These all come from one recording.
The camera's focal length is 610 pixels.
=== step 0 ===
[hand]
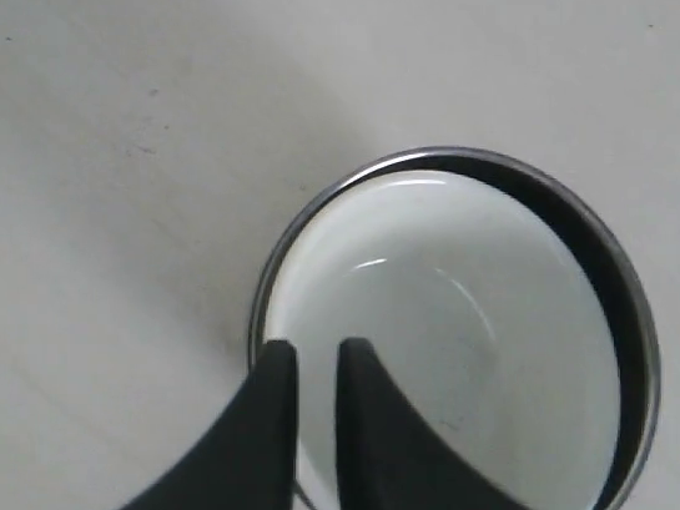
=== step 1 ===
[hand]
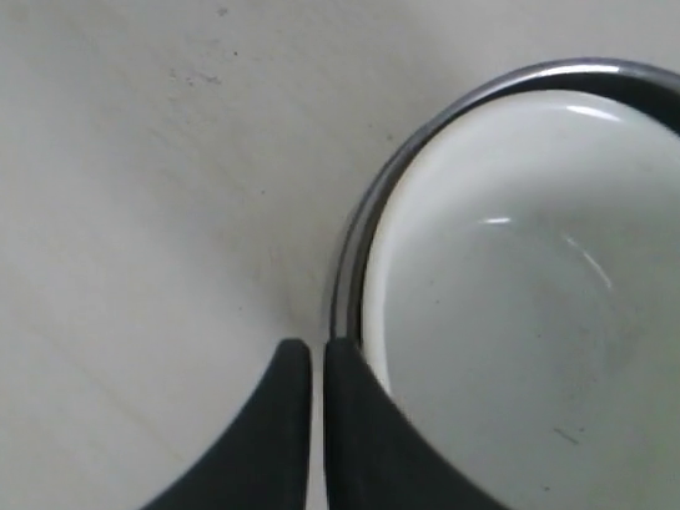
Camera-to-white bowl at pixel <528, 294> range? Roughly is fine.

23 centimeters

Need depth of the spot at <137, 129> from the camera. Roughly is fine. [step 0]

26 centimeters

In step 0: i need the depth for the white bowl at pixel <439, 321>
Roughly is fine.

25 centimeters

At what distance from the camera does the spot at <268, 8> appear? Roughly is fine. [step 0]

29 centimeters

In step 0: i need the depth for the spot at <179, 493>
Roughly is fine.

7 centimeters

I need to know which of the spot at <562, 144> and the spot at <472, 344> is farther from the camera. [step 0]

the spot at <562, 144>

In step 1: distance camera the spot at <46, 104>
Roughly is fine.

21 centimeters

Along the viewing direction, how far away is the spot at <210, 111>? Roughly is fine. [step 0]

27 centimeters

